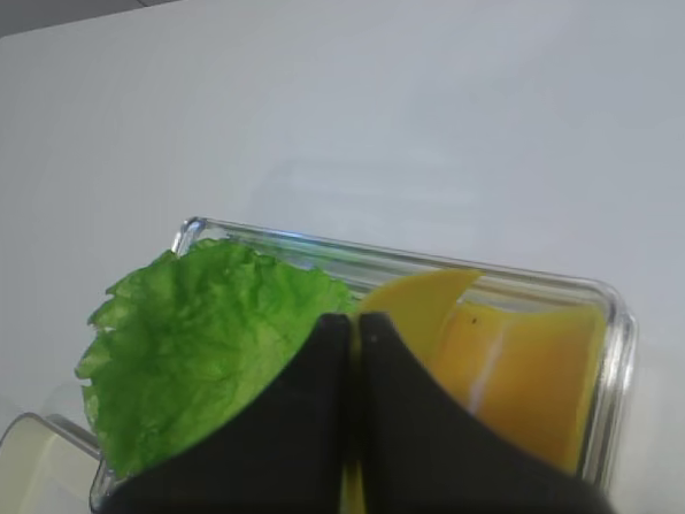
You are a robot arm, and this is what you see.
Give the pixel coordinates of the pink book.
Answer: I don't see any pink book in this image.
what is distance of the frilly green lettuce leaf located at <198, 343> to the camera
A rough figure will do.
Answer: Maybe 260 millimeters.
